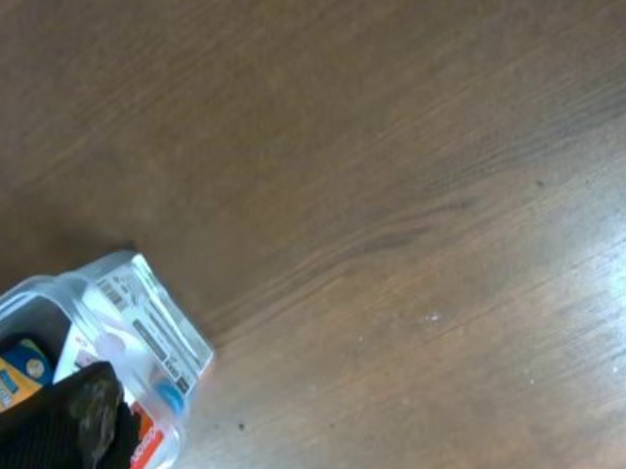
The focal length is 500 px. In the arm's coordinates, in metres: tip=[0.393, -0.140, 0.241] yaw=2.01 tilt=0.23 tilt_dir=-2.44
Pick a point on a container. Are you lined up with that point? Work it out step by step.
Container: at (99, 311)
Going straight down, the gripper lands at: (384, 184)
Error right in the image ≈ -0.159 m
Error up in the image ≈ -0.063 m
Image right, in the arm's axes = (cos(yaw), sin(yaw)) = (cos(2.01), sin(2.01)) = (-0.425, 0.905)
Image up, in the arm's axes = (-sin(yaw), cos(yaw)) = (-0.905, -0.425)
Move = error right * image right + error up * image up = -0.159 * (-0.425, 0.905) + (-0.063) * (-0.905, -0.425) = (0.125, -0.117) m
New position = tip + move = (0.393, -0.140) + (0.125, -0.117) = (0.518, -0.257) m
Length of the move = sqrt(0.125^2 + (-0.117)^2) = 0.171 m
Lined up (within 0.02 m)? 0.171 >= 0.02, so no
